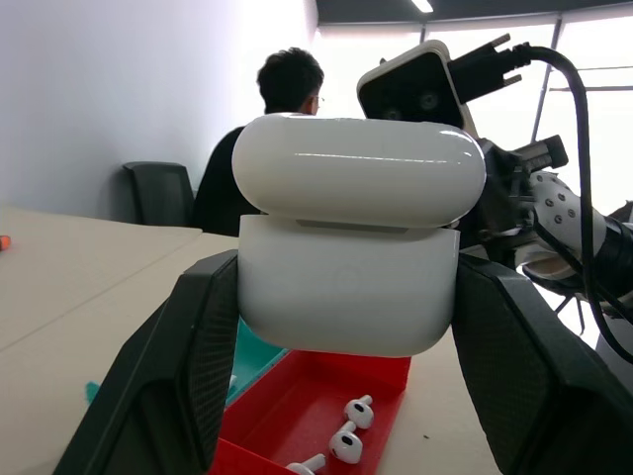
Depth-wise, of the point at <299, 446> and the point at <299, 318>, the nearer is the point at <299, 318>.
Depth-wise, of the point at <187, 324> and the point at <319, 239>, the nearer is the point at <187, 324>.
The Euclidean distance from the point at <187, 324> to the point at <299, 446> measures 216 mm.
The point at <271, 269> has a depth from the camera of 88 mm.
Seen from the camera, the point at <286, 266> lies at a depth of 87 mm.
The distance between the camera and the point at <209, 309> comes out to 72 mm.
